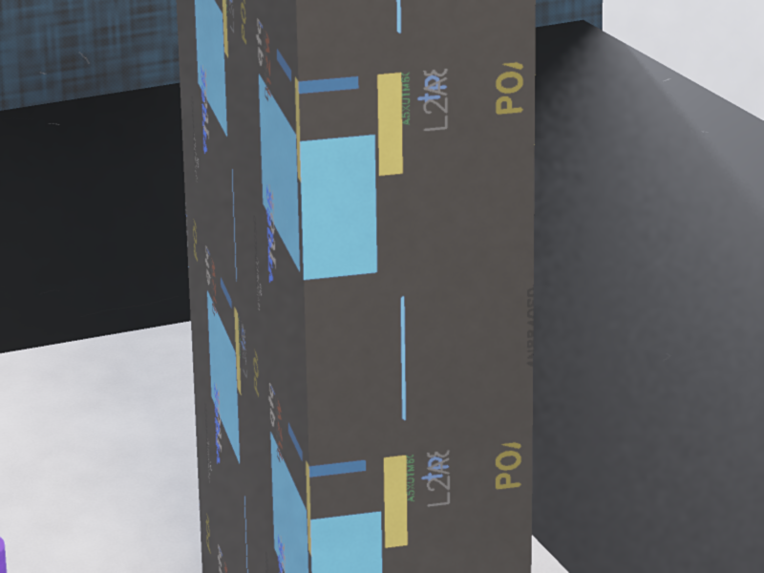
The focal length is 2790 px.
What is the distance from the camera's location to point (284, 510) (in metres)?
0.732

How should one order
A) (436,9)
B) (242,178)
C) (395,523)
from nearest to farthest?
(436,9) → (395,523) → (242,178)

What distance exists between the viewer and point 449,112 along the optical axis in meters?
0.660

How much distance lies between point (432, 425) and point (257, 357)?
0.250 feet

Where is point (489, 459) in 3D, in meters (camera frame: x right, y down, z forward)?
(0.027, 0.043, 0.698)

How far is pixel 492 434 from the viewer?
0.696 metres

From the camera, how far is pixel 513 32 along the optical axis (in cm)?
65.6

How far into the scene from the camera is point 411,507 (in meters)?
0.698

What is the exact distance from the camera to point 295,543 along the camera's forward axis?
71.9 cm

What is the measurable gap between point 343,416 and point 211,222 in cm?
13.9

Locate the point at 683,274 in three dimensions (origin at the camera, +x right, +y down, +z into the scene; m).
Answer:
(0.123, -0.005, 1.141)

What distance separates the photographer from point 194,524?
0.943 metres

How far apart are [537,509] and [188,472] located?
125mm

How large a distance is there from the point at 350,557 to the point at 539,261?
469 millimetres

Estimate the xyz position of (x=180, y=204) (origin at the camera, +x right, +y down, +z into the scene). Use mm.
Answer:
(-89, -36, 1223)

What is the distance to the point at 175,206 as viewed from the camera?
1221mm

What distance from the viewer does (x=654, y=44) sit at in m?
3.266

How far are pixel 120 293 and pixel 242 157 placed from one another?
1.307ft

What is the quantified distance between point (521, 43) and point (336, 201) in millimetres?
58

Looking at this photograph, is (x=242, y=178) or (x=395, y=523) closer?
(x=395, y=523)

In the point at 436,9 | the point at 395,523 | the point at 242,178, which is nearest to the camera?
the point at 436,9

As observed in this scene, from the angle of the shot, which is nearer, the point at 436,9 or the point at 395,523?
the point at 436,9

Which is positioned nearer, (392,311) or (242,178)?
(392,311)
